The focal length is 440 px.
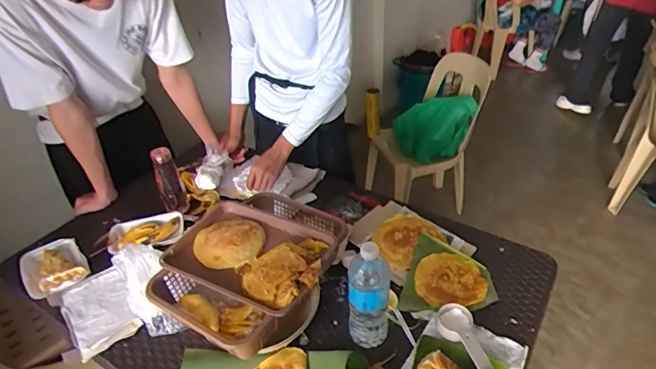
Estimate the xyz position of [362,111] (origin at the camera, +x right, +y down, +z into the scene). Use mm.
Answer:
(212, -448, 2654)

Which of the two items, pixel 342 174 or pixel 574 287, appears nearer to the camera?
pixel 342 174

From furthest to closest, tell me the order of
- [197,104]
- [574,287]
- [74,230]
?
[574,287], [197,104], [74,230]

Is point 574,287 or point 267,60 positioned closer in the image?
point 267,60

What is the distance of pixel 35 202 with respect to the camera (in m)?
1.301

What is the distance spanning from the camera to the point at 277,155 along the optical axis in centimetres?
123.3

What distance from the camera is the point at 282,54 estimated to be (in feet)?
3.945

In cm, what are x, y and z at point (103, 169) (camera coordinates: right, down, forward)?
(-58.7, -4.0, 118.5)

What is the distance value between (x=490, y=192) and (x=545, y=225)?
313 mm

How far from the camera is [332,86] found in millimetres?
1150

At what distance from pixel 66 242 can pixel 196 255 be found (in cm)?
40.9

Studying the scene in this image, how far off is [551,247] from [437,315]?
133.2 cm

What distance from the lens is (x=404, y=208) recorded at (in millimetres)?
1162

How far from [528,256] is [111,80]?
1.106 m

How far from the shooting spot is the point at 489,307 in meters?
0.924

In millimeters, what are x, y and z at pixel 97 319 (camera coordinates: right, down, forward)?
(-465, 274, 926)

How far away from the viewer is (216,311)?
0.833 meters

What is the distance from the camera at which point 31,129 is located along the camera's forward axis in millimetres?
1157

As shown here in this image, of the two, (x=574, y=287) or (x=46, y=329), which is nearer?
(x=46, y=329)

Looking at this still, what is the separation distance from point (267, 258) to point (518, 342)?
52.5cm

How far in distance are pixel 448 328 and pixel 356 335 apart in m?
0.185

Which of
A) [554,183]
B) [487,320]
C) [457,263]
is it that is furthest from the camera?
[554,183]

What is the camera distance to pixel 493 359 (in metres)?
0.819
